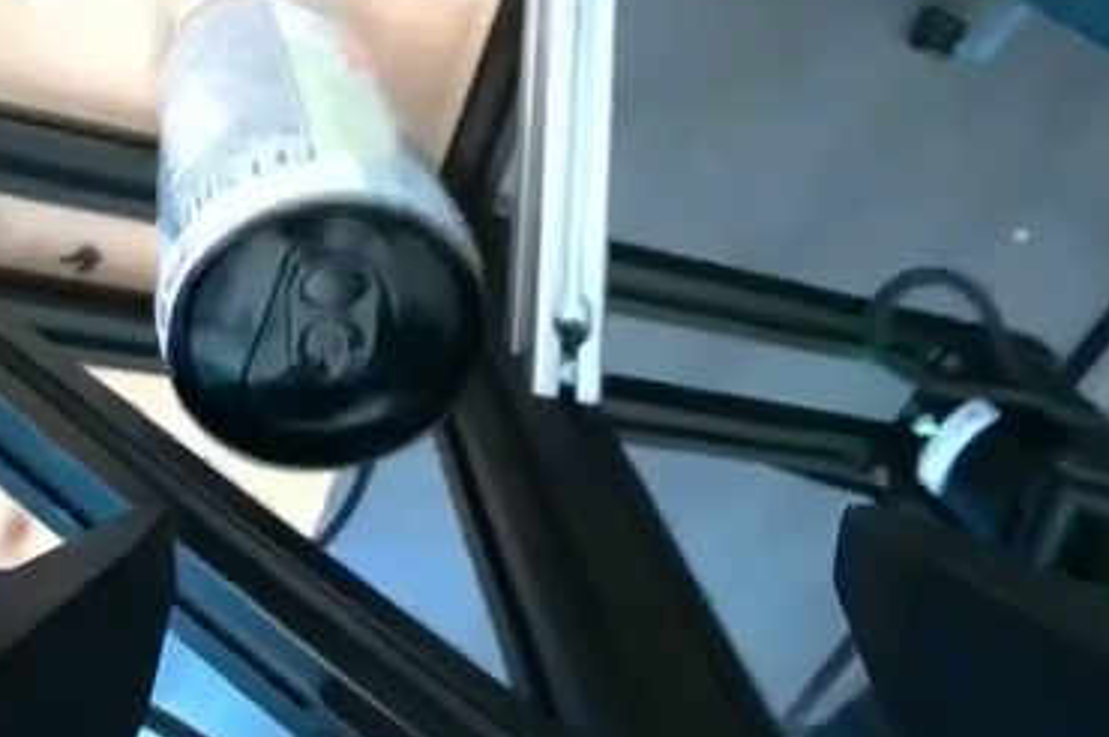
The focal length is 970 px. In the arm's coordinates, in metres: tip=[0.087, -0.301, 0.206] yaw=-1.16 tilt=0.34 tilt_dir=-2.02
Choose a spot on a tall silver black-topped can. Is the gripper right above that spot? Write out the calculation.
Tall silver black-topped can: at (316, 298)
Spot straight below the gripper: (396, 275)
Offset right in the picture ≈ -0.014 m
Offset up in the picture ≈ -0.003 m
Picture right, in the arm's axes = (cos(yaw), sin(yaw)) = (cos(-1.16), sin(-1.16)) = (0.399, -0.917)
Picture up, in the arm's axes = (-sin(yaw), cos(yaw)) = (0.917, 0.399)
Move = offset right · picture right + offset up · picture up = -0.014 · (0.399, -0.917) + (-0.003) · (0.917, 0.399) = (-0.008, 0.012) m
New position = tip + move = (0.087, -0.301) + (-0.008, 0.012) = (0.079, -0.289) m
Distance to move = √((-0.008)² + 0.012²) = 0.014 m
Lined up (within 0.02 m)? 0.014 < 0.02, so yes
